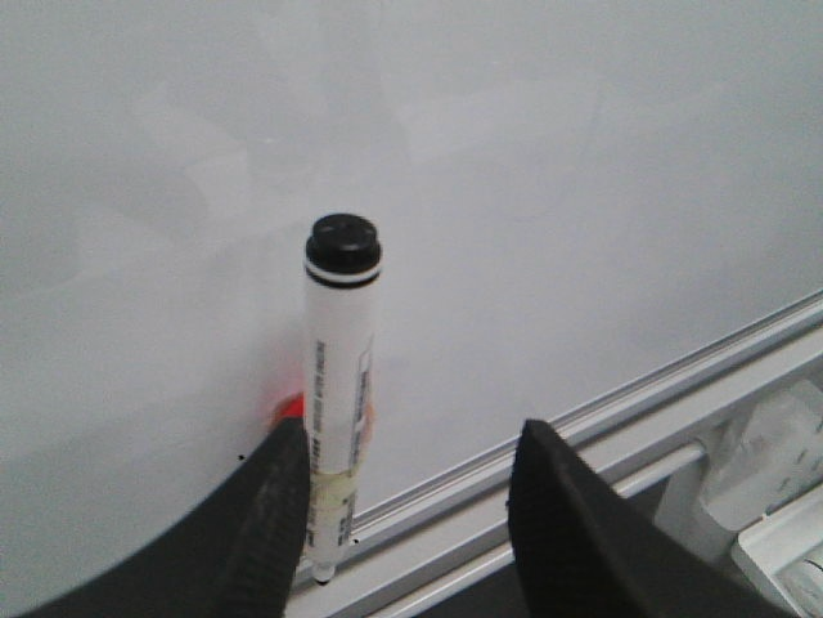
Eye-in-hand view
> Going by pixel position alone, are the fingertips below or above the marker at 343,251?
below
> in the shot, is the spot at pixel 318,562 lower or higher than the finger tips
lower
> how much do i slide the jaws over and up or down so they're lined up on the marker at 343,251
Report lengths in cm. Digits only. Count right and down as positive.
(-1.2, -3.5)
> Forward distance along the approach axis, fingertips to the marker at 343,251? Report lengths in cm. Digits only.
1.7
